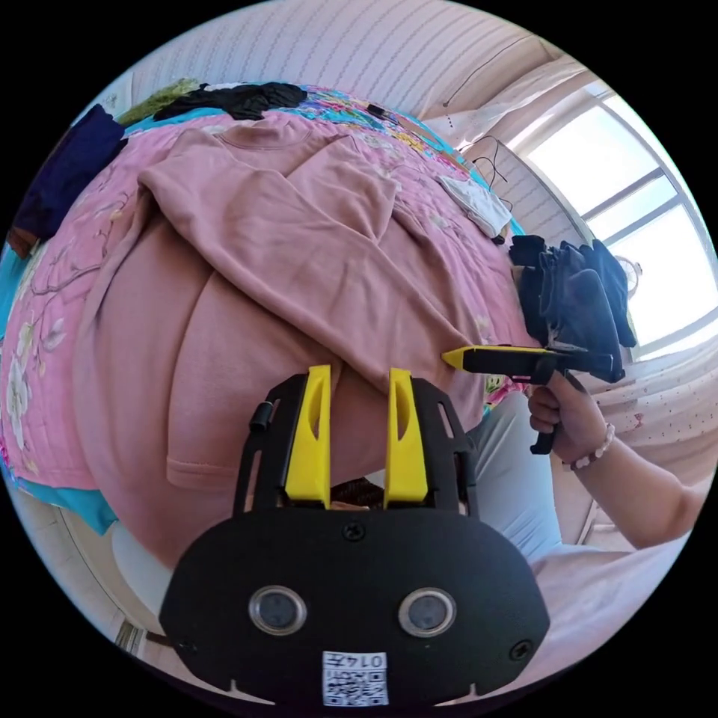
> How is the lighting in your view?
Bright daylight from the window
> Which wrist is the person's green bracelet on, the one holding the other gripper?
The bracelet on the wrist by the other gripper is made of pale beads, not green.
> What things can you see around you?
I can see a pinkish long-sleeved garment on a floral pink cover, other dark and light clothes, a window, a person's arm with a bracelet, and black and yellow grippers.
> Could you estimate how far the light pink jacket at column 247, row 277 is from the camera (inches)?
7.2 inches
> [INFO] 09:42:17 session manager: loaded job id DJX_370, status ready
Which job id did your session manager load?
The session manager loaded job id DJX_370.
